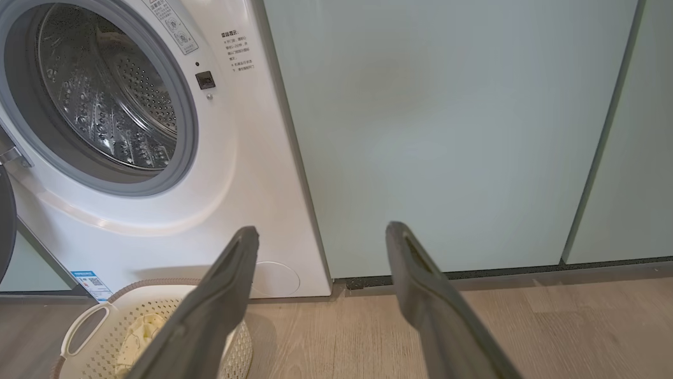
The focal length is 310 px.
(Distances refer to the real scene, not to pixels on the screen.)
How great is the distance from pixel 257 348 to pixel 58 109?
0.58 metres

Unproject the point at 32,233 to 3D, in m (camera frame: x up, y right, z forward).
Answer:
(-0.094, -0.645, 0.618)

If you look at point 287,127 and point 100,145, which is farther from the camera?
point 100,145

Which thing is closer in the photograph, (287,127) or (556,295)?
(287,127)

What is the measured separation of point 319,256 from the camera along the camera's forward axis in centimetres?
59.1

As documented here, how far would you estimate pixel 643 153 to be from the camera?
440 mm

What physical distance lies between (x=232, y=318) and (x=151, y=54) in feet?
1.48

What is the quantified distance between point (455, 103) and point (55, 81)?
2.213 ft

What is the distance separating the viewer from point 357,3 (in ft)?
1.16

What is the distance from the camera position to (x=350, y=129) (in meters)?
0.44

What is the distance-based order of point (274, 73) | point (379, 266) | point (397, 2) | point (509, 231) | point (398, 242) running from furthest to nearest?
point (379, 266) → point (509, 231) → point (274, 73) → point (397, 2) → point (398, 242)

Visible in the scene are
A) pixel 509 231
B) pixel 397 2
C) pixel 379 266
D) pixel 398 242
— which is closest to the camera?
pixel 398 242

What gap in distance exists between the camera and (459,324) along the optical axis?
7.1 cm

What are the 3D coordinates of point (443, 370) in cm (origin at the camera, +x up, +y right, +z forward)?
(-3.9, 2.3, 6.8)

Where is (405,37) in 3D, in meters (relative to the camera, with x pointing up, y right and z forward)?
(0.178, 0.080, 0.373)

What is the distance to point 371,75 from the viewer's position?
0.40 meters

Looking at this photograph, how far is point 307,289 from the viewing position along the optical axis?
648 millimetres

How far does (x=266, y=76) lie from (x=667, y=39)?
1.577 ft

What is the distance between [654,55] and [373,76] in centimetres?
33.5

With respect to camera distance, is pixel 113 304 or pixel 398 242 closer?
pixel 398 242

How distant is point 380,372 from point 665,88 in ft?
1.90

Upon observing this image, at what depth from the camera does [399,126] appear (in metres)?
0.44

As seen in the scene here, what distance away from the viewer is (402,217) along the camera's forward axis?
52.6cm
